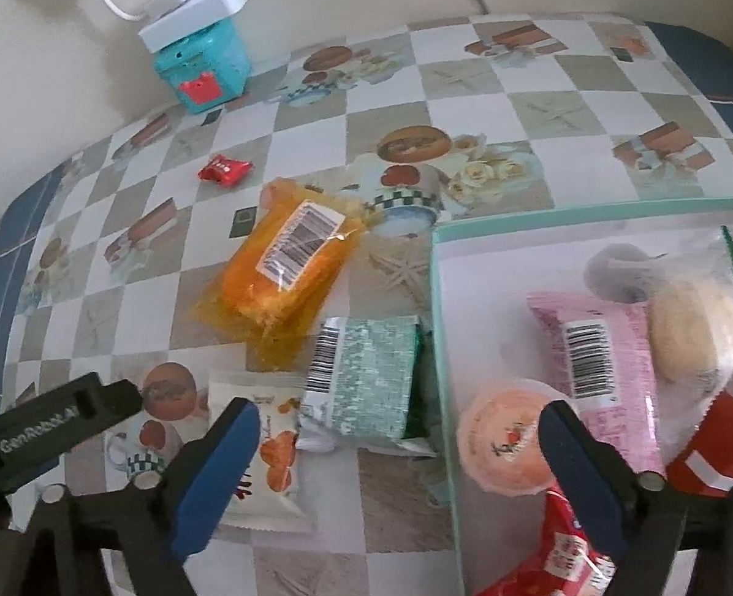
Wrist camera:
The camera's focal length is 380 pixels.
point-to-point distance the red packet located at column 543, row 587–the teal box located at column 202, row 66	45.0 cm.
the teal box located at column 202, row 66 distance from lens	29.4 cm.
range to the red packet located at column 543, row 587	9.8 cm.
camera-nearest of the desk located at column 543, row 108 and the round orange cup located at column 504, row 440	The round orange cup.
